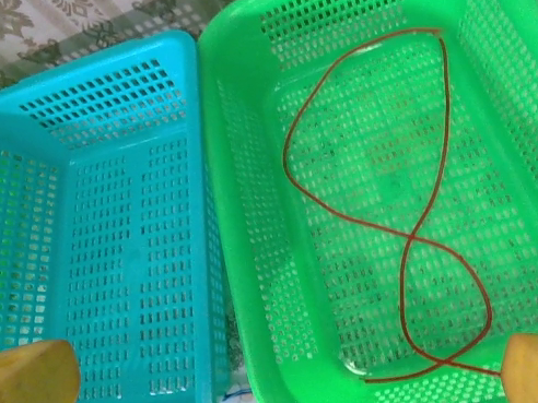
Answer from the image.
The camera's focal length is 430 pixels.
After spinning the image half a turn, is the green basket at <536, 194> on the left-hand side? Yes
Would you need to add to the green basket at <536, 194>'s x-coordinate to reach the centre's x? No
